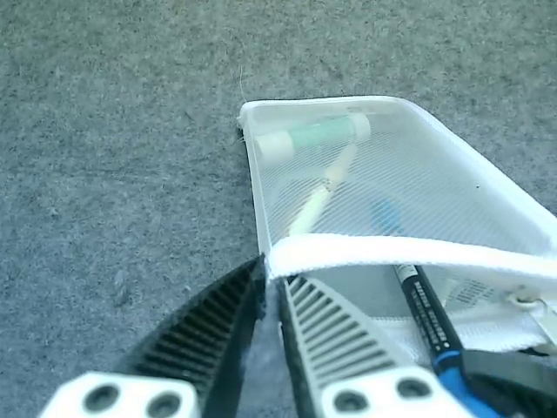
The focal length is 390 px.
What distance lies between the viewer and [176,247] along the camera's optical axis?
0.294 m

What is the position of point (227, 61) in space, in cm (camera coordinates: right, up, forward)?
(-3.9, 11.5, 31.0)

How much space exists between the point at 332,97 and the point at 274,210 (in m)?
0.100

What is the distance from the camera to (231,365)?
0.091 meters

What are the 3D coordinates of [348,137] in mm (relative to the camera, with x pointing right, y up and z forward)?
(52, 52, 290)

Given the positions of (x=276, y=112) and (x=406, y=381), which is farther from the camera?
(x=276, y=112)

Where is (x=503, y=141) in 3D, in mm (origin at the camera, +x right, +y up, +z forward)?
(169, 50, 296)

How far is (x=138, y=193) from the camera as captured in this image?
300 mm

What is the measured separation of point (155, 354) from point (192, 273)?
0.208 m

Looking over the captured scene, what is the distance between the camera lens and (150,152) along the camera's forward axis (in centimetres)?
30.3

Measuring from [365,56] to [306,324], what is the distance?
26.1cm

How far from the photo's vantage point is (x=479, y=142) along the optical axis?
29.6 cm

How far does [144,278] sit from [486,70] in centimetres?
30.3

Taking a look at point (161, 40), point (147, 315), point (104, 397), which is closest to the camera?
point (104, 397)

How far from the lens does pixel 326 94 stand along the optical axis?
0.304m

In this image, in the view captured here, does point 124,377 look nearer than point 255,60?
Yes

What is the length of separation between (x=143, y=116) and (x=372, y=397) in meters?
0.285

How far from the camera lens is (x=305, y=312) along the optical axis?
10.6 cm

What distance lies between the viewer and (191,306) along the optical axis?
4.19 inches

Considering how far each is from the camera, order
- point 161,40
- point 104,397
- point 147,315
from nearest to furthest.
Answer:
point 104,397 → point 147,315 → point 161,40

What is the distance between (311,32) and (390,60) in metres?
0.065

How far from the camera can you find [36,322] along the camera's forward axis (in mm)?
291

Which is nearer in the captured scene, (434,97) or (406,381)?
(406,381)
